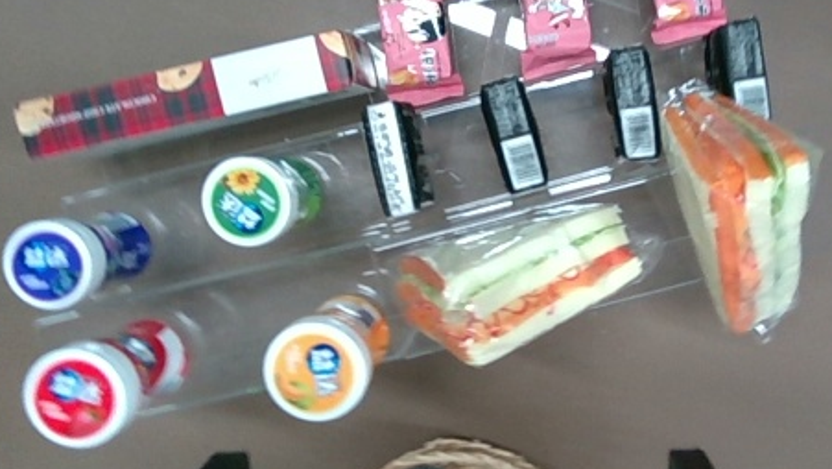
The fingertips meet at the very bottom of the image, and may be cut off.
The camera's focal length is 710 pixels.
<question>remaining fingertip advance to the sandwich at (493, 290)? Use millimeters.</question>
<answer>210</answer>
